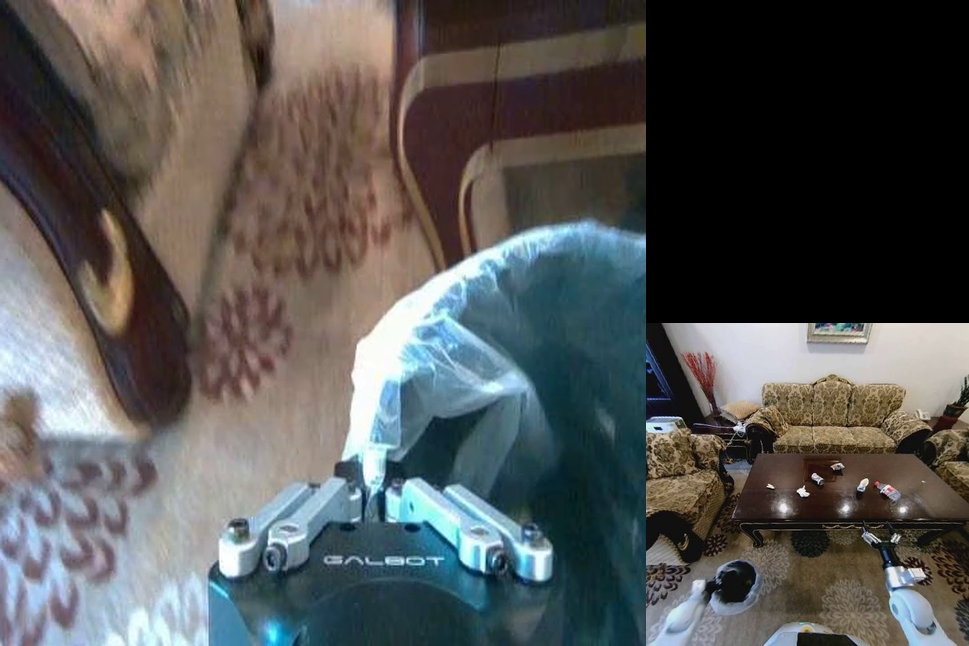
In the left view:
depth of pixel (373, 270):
90.0 cm
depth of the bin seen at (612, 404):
22.7 cm
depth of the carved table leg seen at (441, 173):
55.4 cm
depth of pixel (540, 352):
23.1 cm
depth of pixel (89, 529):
76.4 cm
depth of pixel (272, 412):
79.4 cm
